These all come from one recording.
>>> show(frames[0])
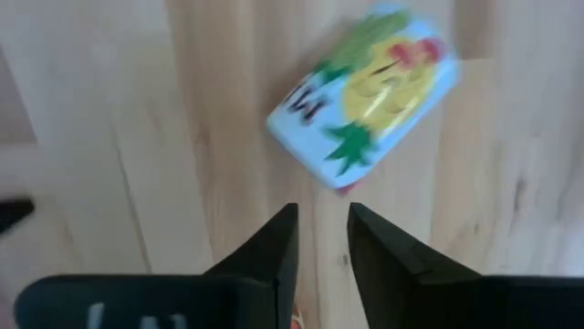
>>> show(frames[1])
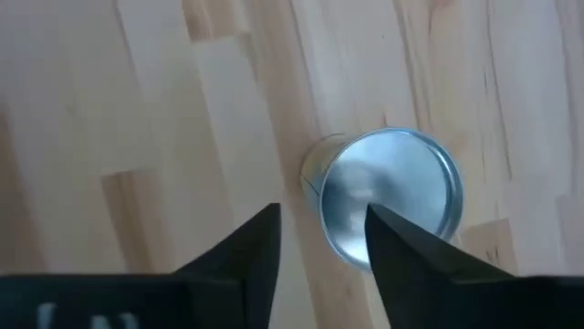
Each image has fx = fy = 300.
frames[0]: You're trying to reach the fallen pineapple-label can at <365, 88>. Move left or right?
For the fallen pineapple-label can at <365, 88>, it's right.
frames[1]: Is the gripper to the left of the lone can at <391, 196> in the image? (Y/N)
Y
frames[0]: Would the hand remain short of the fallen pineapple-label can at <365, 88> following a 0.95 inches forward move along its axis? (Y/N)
Y
